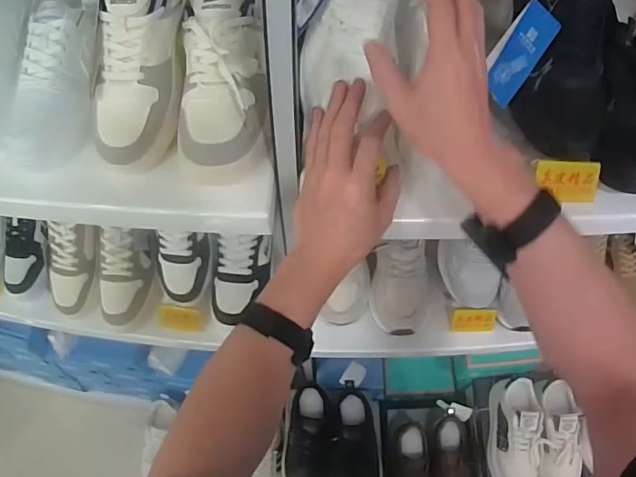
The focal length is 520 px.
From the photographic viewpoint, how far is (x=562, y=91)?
0.45 meters

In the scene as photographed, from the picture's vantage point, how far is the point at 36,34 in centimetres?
49.0

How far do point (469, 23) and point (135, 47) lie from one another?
0.31 metres

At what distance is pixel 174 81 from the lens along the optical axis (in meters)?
0.51

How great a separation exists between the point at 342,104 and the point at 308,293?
0.552ft

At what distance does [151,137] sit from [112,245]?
1.222 feet

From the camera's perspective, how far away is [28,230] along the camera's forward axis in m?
0.83

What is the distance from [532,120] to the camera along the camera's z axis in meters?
0.47

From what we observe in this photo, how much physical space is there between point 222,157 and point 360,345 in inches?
19.18

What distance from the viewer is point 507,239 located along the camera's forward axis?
1.216 feet

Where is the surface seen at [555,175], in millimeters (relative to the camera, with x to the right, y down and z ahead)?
(240, -59, 479)

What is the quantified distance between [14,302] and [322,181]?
2.372 feet

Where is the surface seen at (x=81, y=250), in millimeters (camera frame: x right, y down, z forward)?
(-403, 35, 814)

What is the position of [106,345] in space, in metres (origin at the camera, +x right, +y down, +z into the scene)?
(-0.452, 0.242, 1.020)

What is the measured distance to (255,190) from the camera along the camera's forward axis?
50.6cm

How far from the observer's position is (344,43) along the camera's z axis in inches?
17.35

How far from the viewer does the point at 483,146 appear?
0.35 m
